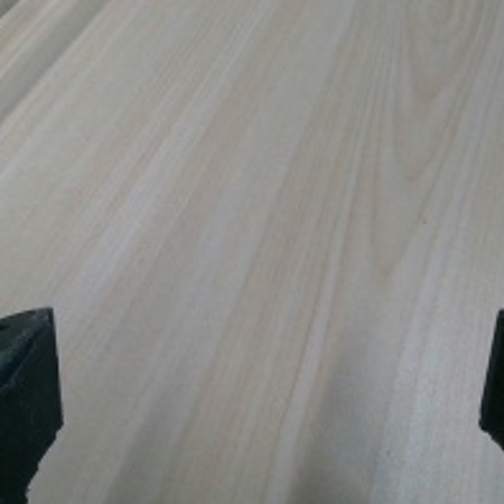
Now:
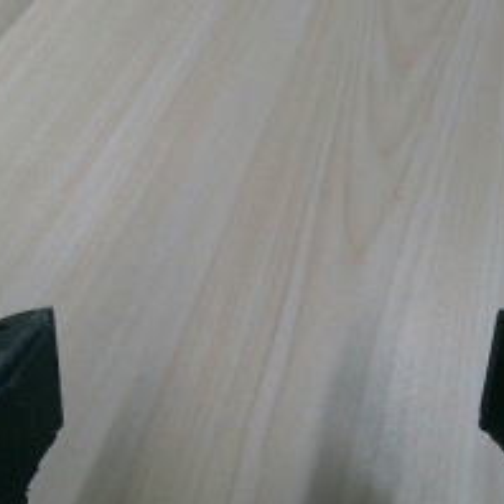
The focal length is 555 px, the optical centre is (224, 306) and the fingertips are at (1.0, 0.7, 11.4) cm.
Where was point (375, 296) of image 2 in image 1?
[401, 314]
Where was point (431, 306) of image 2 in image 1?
[455, 324]
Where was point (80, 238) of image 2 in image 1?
[122, 255]
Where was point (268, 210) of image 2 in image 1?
[299, 231]
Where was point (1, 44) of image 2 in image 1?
[50, 73]
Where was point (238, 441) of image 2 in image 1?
[270, 447]
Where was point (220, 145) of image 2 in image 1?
[253, 170]
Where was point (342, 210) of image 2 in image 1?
[369, 231]
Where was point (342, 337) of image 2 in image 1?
[368, 351]
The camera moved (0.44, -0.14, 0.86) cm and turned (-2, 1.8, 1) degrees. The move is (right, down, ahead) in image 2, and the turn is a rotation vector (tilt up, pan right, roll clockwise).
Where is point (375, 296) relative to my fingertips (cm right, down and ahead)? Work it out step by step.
In image 1: (401, 314)
Lens distortion: small
Without the rotation = (401, 314) rotated by (2, -1.8, -1) degrees = (382, 292)
Shift in x = 382 - 375 = 7 px, too small to triangulate
Depth ≈ 14.7 cm
Right of the camera = (x - centre x) * depth / focal length = (375 - 224) * 14.7 / 555 = 4.0 cm
Down from the camera = (y - centre y) * depth / focal length = (296 - 306) * 14.7 / 555 = -0.3 cm
Offset = (right, down, depth) - fingertips = (4.0, -0.3, 14.7) - (1.0, 0.7, 11.4) = (3.0, -1.0, 3.3) cm
Between the fingers? no
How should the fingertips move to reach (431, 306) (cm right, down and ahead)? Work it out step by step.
In image 1: (455, 324)
Lens distortion: small
Without the rotation = (455, 324) rotated by (2, -1.8, -1) degrees = (435, 301)
Shift in y = 301 - 306 = -5 px, too small to triangulate
Depth ≈ 14.7 cm
Right of the camera = (x - centre x) * depth / focal length = (431 - 224) * 14.7 / 555 = 5.5 cm
Down from the camera = (y - centre y) * depth / focal length = (306 - 306) * 14.7 / 555 = 0.0 cm
Offset = (right, down, depth) - fingertips = (5.5, 0.0, 14.7) - (1.0, 0.7, 11.4) = (4.5, -0.7, 3.3) cm
Between the fingers? no
